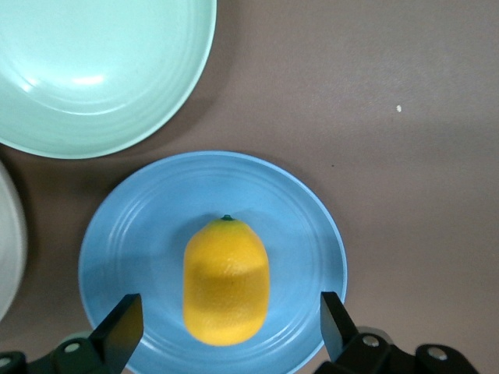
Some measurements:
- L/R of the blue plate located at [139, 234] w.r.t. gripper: left
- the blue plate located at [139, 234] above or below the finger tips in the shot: above
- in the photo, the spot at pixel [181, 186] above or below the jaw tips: above
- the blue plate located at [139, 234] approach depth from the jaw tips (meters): 0.07
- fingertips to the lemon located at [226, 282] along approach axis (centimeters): 2
